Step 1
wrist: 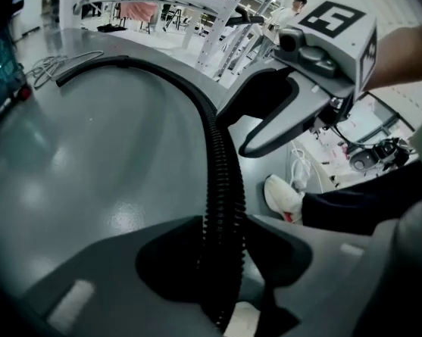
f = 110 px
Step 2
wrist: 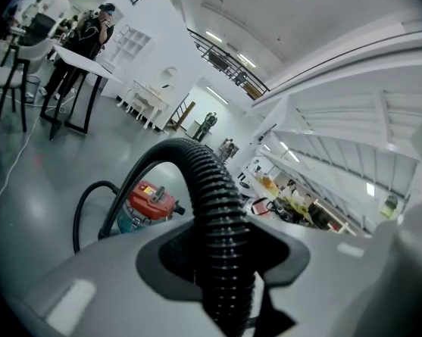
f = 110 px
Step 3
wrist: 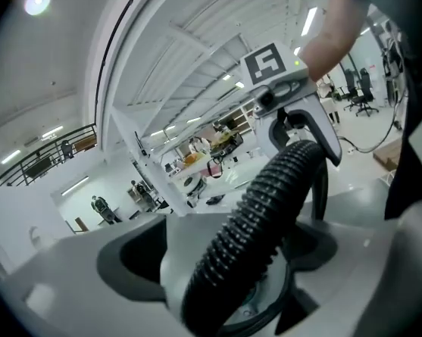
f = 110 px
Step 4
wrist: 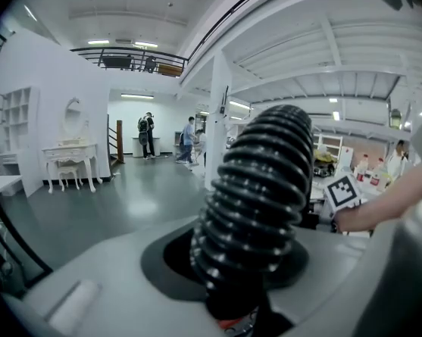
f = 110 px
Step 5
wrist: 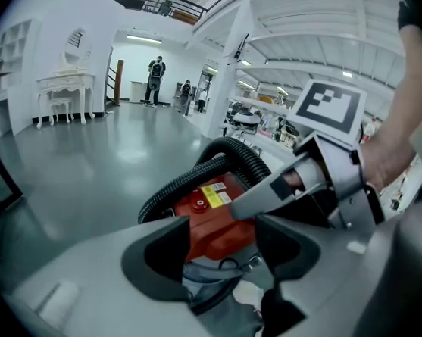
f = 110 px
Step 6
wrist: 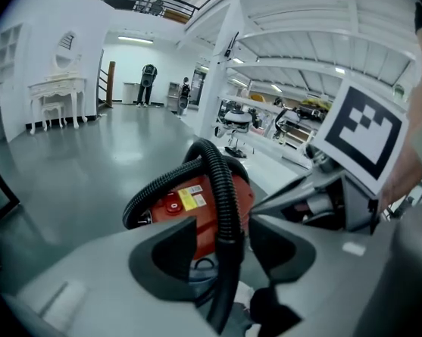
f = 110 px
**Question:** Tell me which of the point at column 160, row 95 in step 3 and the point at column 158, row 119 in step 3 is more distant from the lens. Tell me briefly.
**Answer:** The more distant is the point at column 160, row 95 in step 3.

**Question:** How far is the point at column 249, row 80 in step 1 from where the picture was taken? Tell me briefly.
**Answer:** It's roughly 10.7 cm from the lens.

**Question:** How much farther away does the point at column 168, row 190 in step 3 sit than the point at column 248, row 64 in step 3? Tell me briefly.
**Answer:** That's about 177.6 cm.

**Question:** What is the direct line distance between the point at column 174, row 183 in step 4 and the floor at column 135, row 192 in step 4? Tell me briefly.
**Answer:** Close to 72.2 cm.

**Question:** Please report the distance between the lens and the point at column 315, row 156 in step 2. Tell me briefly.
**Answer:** Maybe 125.3 cm.

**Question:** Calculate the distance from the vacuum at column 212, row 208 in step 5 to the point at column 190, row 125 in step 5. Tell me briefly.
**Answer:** About 231.3 cm.

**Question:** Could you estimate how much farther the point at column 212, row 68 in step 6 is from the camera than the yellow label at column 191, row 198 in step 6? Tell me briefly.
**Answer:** About 101.3 cm.

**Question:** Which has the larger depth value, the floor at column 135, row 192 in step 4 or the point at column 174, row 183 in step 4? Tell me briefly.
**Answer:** That would be the point at column 174, row 183 in step 4.

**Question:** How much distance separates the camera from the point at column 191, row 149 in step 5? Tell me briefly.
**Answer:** I'd say 135.1 cm.

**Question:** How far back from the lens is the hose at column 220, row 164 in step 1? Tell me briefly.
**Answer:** Estimated at 10.2 cm.

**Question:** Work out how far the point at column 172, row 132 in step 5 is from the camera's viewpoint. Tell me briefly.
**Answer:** 168.0 cm, roughly.

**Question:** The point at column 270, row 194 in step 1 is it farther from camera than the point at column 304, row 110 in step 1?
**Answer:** Yes.

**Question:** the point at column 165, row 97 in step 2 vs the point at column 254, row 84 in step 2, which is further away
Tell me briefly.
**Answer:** The point at column 254, row 84 in step 2 is further.

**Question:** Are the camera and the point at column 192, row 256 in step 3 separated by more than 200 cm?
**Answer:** No.

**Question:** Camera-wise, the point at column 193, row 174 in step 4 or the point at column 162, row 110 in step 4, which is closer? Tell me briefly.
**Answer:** That's the point at column 193, row 174 in step 4.

